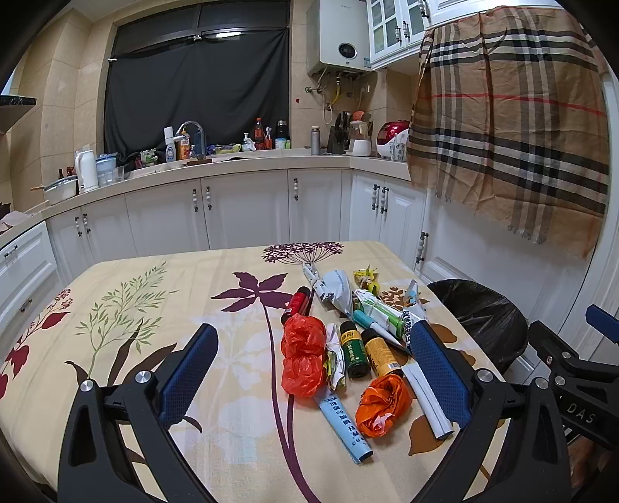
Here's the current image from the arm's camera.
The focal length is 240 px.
<question>Please tell me the depth of the spot at (339,120) as seen from the camera. Measure in centimeters. No need to be exact. Just the number.</question>
<answer>139</answer>
<question>The trash located at (347,339) is less than 11 cm from camera, true? Reply YES or NO.</question>
<answer>NO</answer>
<question>Which one is closer up, the spot at (206,258) or the floral-clothed table located at (155,309)?</question>
<answer>floral-clothed table located at (155,309)</answer>
<question>The spot at (377,273): less than 83 cm from camera? Reply YES or NO.</question>
<answer>YES</answer>
<question>Between the spot at (250,144) and the spot at (403,419), which is at greater depth?</question>
<answer>spot at (250,144)</answer>
<question>how far away is the spot at (495,195) from the camera in this shot
Measure in centimeters. No need to be exact. Just the number.</question>
<answer>42</answer>
